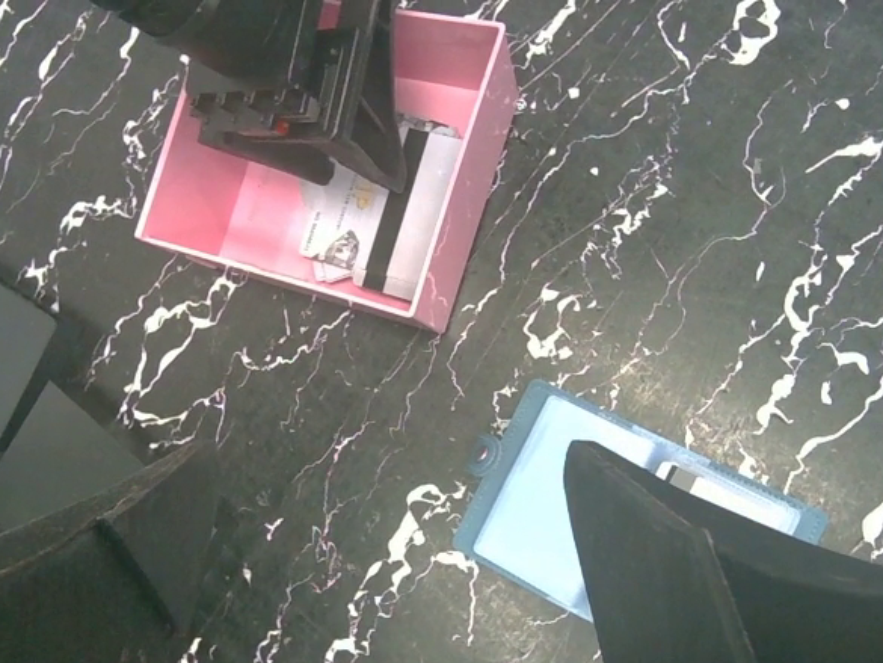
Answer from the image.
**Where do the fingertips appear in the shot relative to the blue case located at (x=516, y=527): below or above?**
above

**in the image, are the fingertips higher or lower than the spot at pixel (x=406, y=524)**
higher

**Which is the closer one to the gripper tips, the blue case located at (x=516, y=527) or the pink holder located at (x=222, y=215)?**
blue case

